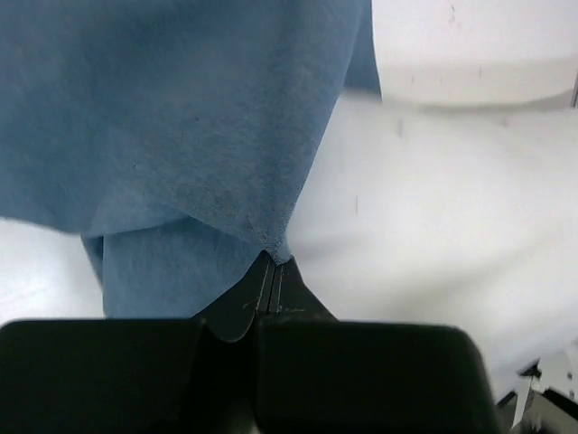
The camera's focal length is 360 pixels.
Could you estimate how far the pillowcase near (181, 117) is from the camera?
About 0.265 metres
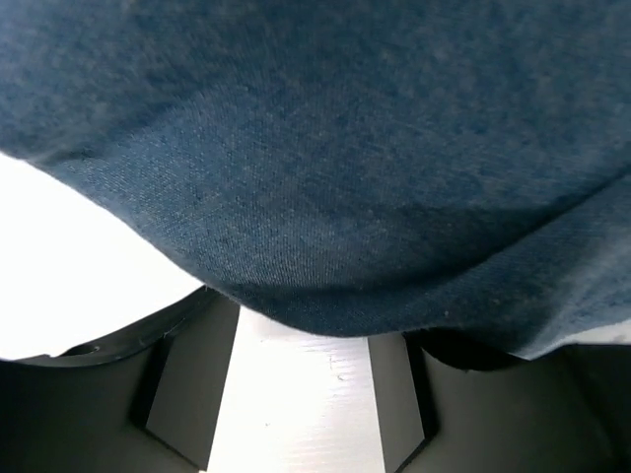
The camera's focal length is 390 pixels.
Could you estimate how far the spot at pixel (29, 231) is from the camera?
About 0.209 metres
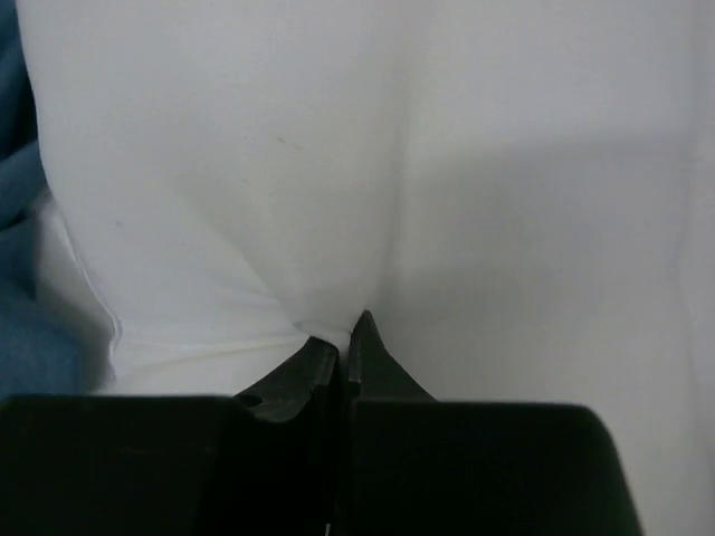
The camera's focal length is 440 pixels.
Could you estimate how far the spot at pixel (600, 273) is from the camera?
About 0.238 metres
